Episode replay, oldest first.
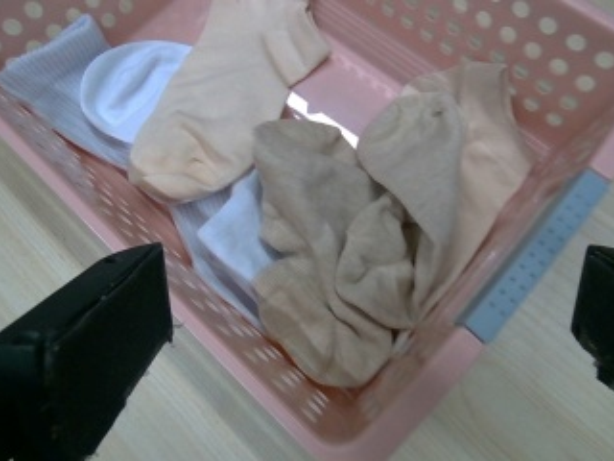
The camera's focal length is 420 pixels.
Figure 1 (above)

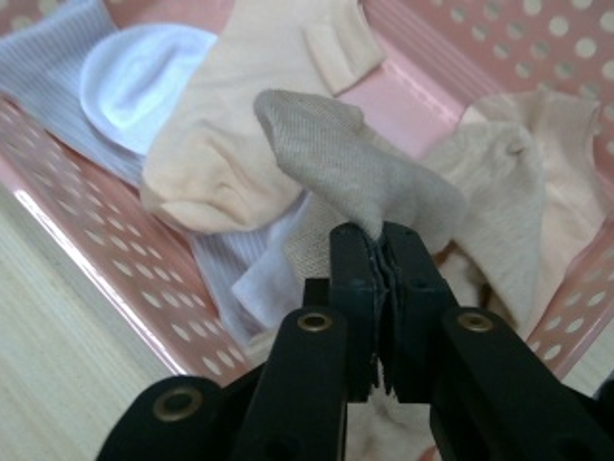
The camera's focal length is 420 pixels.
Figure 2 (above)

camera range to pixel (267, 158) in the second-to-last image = 20.5 cm
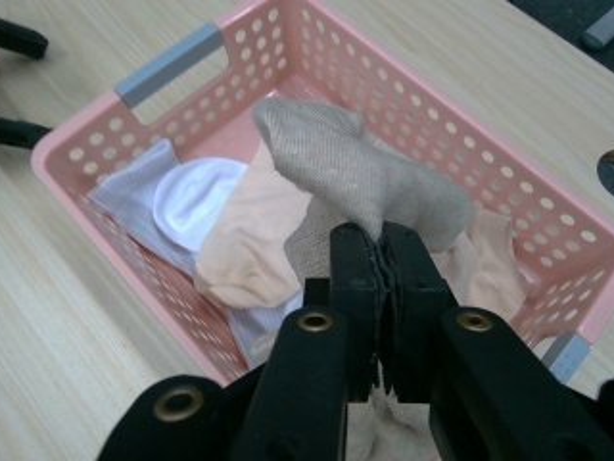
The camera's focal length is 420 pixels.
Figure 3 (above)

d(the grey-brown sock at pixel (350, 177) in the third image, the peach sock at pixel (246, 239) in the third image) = 18.5 cm
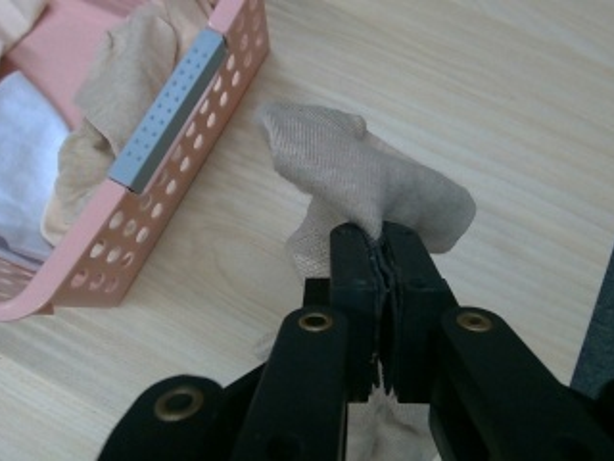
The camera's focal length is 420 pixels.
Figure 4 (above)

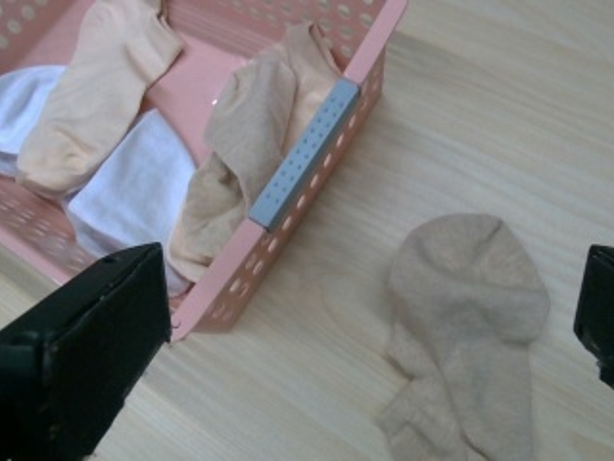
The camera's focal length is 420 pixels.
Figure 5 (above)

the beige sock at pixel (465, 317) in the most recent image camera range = 23.0 cm
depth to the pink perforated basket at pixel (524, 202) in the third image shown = 25.6 cm
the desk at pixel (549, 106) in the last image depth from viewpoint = 26.0 cm
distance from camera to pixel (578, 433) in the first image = 19.9 cm
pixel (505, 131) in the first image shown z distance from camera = 23.0 cm
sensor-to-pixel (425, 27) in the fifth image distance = 29.4 cm
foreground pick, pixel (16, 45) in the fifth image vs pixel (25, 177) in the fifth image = pixel (25, 177) in the fifth image
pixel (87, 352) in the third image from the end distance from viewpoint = 29.0 cm
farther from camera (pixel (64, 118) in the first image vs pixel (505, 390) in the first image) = pixel (64, 118) in the first image
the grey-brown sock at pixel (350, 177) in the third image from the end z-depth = 11.1 cm
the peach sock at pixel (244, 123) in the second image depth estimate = 20.2 cm
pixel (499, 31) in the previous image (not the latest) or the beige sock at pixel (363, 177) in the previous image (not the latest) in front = the beige sock at pixel (363, 177) in the previous image (not the latest)
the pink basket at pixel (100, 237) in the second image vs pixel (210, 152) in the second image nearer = the pink basket at pixel (100, 237) in the second image
